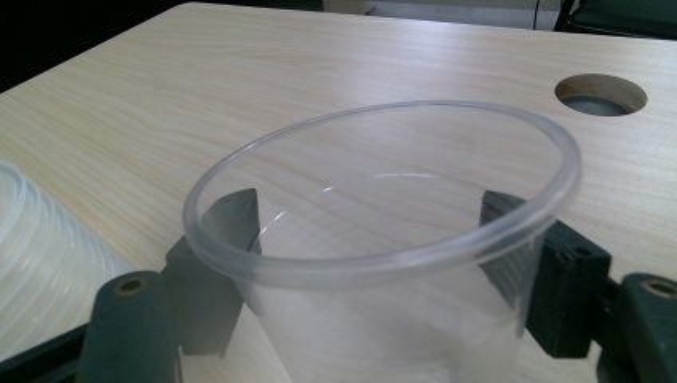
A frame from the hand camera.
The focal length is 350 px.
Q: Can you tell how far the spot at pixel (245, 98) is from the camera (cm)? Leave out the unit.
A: 29.7
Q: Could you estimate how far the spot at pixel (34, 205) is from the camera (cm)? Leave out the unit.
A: 9.4
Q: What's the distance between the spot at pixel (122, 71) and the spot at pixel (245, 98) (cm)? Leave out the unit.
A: 18.9
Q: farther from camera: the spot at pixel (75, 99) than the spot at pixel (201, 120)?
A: Yes
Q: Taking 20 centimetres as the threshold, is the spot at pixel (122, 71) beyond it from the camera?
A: Yes
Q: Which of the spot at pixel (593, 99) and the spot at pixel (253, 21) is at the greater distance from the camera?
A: spot at pixel (253, 21)
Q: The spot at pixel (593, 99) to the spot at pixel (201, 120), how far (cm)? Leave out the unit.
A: 29.5
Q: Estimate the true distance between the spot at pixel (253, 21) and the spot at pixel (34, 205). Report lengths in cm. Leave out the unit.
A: 39.2
